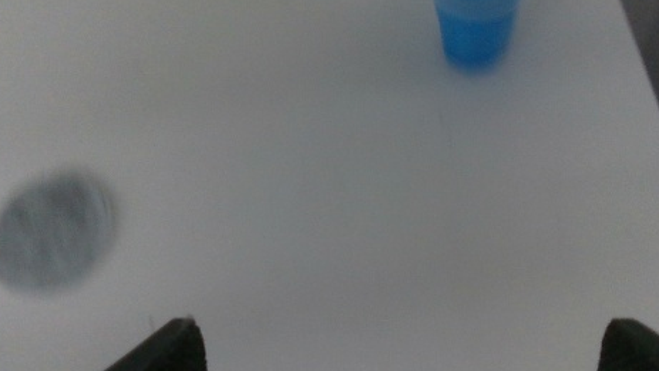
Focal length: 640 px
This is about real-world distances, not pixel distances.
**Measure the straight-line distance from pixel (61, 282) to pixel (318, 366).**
19.0 centimetres

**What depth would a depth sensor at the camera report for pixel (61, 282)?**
45.1 centimetres

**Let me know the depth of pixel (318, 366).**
39.5 centimetres

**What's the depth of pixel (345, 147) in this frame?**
46.6 centimetres

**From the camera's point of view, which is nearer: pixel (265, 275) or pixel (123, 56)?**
pixel (265, 275)

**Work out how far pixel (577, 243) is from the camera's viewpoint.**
40.5 centimetres

